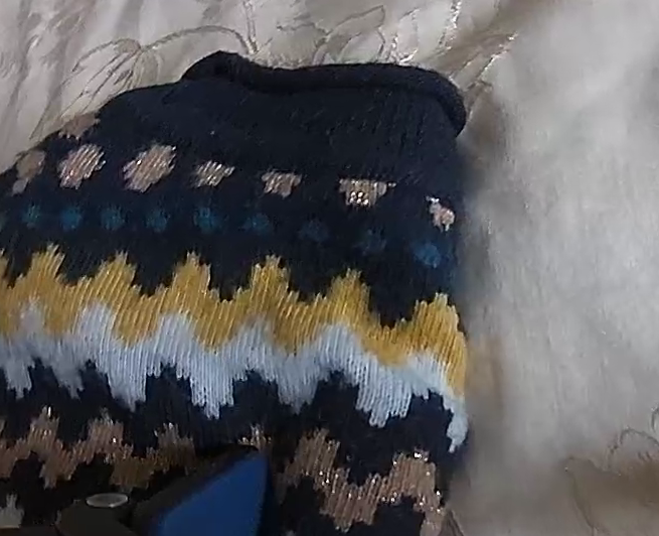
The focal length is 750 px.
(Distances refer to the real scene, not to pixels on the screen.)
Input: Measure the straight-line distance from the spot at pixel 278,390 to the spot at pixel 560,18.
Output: 111 millimetres
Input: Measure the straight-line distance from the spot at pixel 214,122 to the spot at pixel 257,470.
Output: 75 millimetres
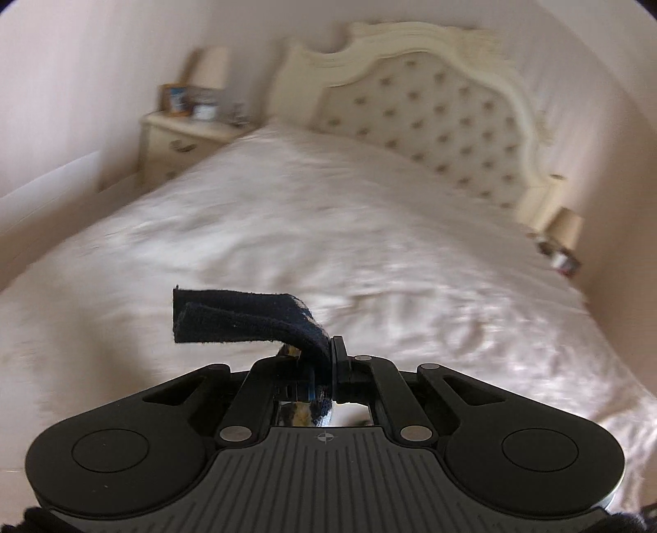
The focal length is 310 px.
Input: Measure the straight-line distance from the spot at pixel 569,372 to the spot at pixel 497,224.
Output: 872 millimetres
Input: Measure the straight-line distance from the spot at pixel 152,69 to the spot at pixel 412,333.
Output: 1500 millimetres
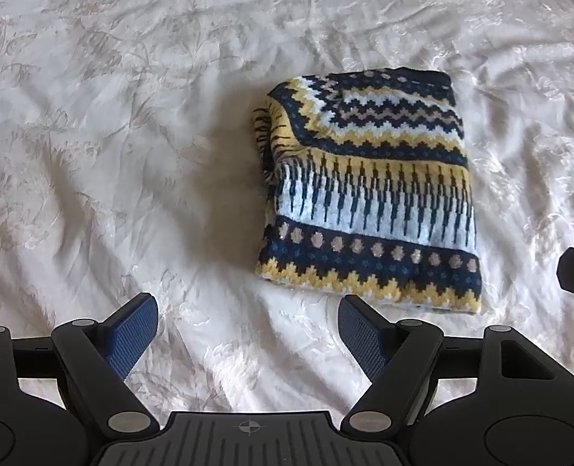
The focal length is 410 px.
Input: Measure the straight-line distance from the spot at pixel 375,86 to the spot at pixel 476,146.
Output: 136 millimetres
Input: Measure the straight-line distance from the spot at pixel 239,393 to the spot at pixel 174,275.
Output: 111 millimetres
